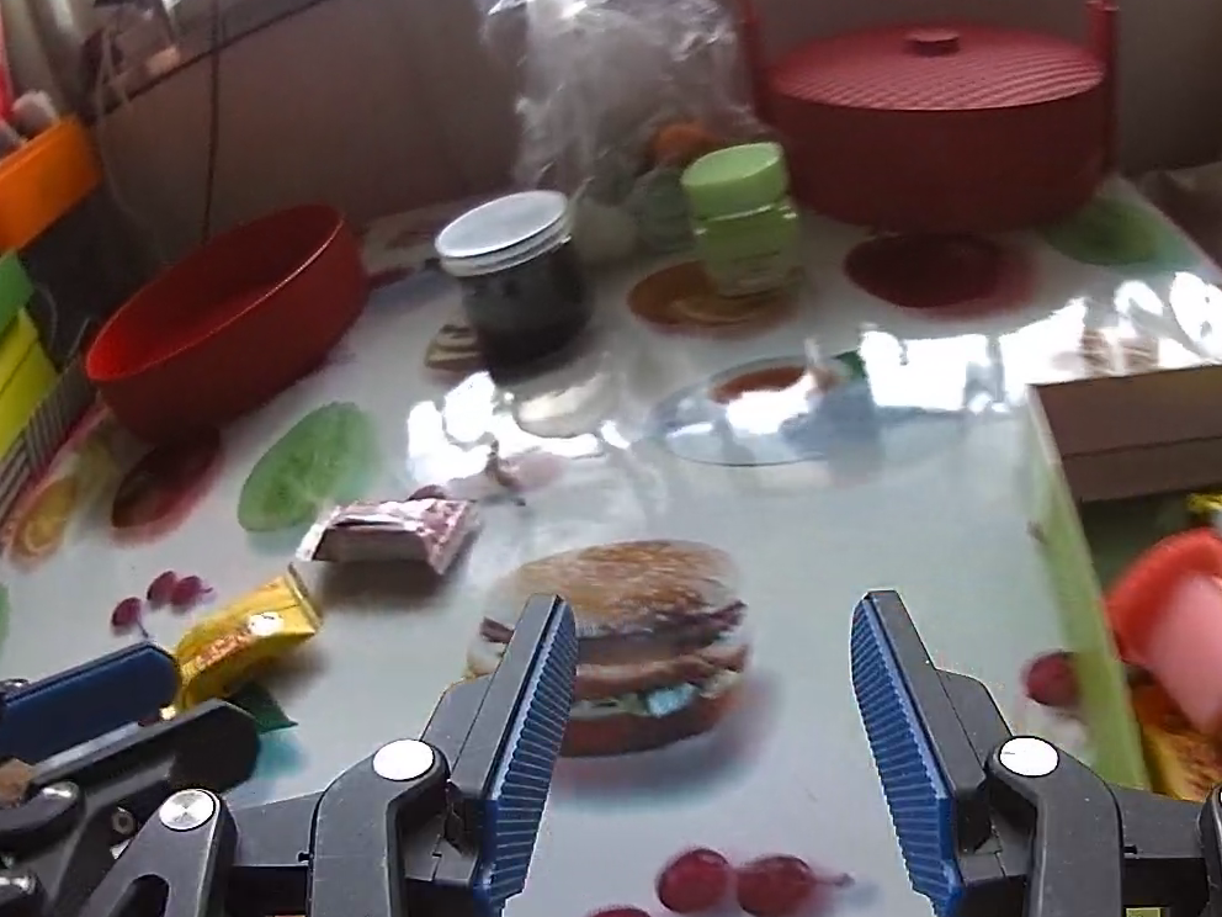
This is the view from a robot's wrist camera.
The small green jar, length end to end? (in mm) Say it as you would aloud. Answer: seventy-four millimetres
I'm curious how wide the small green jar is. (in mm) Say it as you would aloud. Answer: fifty millimetres
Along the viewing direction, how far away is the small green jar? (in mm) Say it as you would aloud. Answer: three hundred fifty millimetres
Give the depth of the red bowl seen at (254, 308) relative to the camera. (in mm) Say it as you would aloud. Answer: three hundred sixty-six millimetres
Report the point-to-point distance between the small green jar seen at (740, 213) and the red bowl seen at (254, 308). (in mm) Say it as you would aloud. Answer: two hundred seventy-one millimetres
